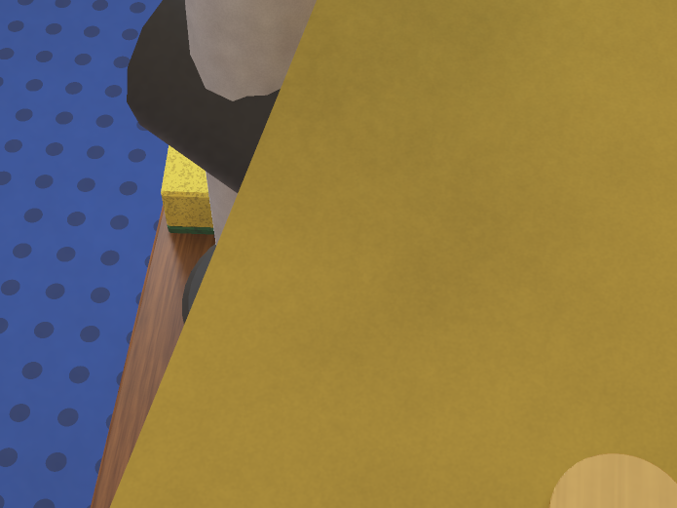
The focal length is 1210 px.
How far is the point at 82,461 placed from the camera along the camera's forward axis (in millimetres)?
1345

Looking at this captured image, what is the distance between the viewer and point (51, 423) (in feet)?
4.504

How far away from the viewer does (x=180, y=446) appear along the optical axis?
0.210 meters

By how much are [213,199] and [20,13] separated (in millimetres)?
1307

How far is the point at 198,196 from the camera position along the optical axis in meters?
0.698

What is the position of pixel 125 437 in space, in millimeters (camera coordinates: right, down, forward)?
(-114, 98, 649)

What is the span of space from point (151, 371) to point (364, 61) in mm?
436

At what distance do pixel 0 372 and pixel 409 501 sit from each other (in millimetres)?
1277

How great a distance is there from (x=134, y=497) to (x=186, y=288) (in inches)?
18.29

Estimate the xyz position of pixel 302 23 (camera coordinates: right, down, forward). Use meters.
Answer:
(-0.014, -0.087, 0.460)

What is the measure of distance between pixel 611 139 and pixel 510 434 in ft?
0.239

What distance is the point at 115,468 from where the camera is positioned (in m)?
0.638

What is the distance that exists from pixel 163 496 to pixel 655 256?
10.3 centimetres

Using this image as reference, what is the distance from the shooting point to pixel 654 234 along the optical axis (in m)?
0.237

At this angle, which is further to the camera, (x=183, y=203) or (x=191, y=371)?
(x=183, y=203)

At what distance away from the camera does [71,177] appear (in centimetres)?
158.2

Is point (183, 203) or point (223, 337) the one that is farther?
point (183, 203)

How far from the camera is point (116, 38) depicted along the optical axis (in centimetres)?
173.3

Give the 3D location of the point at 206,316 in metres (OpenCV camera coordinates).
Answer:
(-0.024, 0.012, 0.226)

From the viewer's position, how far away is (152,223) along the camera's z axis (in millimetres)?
1538
